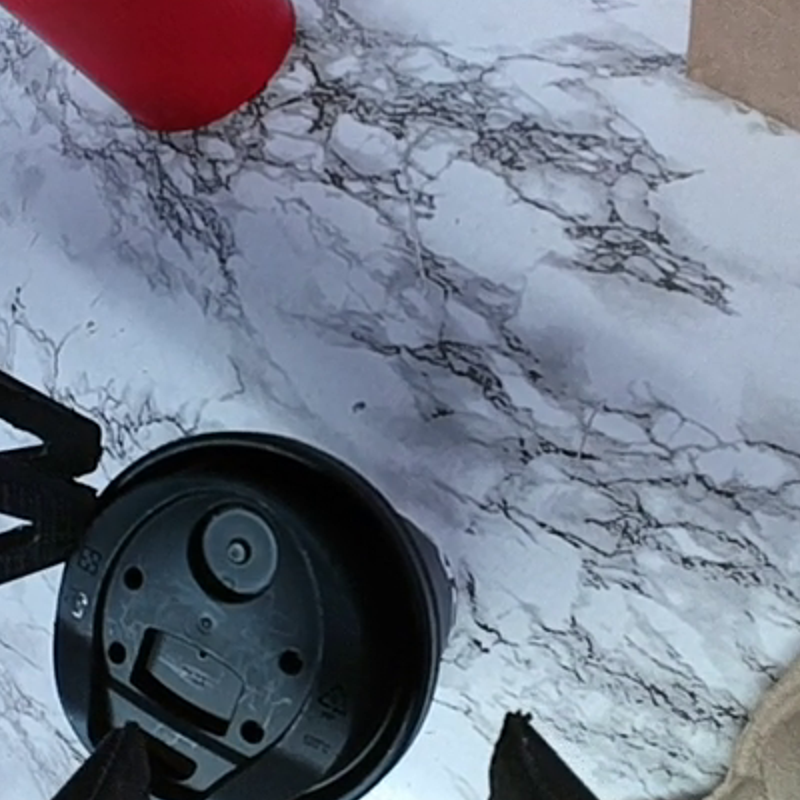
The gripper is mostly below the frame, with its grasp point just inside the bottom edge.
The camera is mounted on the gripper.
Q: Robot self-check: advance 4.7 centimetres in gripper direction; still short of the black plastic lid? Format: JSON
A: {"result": false}
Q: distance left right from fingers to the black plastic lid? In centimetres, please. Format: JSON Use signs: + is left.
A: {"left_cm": 1.2}
